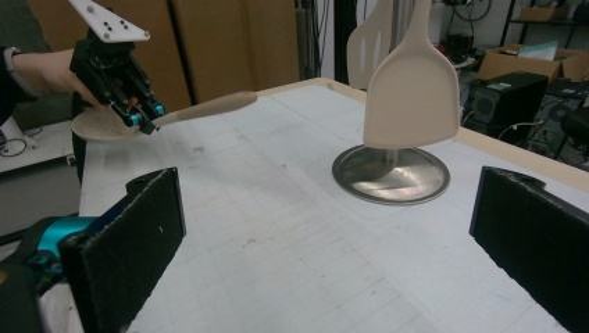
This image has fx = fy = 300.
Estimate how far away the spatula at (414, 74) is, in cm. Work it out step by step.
Physical span ≈ 7.8 cm
Edge pixels: (374, 74), (456, 74)
Apparent span = 456 - 374 = 82 px
Distance = focal length × physical span / apparent span = 300 × 7.8 / 82 = 28.5 cm
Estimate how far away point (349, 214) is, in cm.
33.3
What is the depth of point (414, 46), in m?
0.276
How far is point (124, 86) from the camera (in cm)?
42.6
